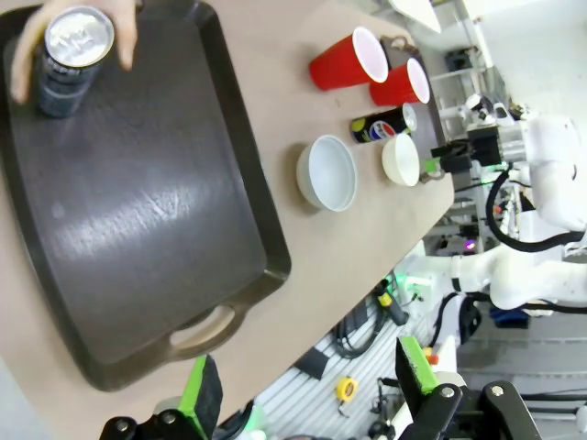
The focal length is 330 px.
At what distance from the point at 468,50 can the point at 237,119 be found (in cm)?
338.6

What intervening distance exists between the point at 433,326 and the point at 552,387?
2584 mm

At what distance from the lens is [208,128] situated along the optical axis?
0.390 meters

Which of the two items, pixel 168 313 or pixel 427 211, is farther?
pixel 427 211

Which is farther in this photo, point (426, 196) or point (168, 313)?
point (426, 196)

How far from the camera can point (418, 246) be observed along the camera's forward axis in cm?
106.6

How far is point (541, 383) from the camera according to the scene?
2.333 m

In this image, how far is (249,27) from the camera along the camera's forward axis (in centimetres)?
44.6

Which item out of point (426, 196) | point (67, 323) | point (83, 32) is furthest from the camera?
point (426, 196)

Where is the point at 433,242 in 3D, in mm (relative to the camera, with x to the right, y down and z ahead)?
(1250, 130, 2647)

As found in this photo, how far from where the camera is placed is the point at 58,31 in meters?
0.169

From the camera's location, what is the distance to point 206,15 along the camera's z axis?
0.363 m

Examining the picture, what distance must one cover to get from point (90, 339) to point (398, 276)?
34.20 inches

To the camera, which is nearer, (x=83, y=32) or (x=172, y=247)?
(x=83, y=32)

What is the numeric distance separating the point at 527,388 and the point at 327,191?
3411 mm

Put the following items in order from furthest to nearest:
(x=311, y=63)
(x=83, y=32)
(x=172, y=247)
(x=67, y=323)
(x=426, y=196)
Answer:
(x=426, y=196) > (x=311, y=63) > (x=172, y=247) > (x=67, y=323) > (x=83, y=32)

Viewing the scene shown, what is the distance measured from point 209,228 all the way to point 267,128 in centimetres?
17.5

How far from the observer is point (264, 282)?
42.9 cm

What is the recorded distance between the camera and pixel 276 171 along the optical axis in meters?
0.468

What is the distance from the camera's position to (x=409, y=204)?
0.748 meters

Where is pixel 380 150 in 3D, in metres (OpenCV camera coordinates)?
(0.198, -0.162, 0.673)

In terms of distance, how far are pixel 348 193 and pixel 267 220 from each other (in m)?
0.174

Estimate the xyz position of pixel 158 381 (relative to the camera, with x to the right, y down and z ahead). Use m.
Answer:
(-0.141, 0.171, 0.321)
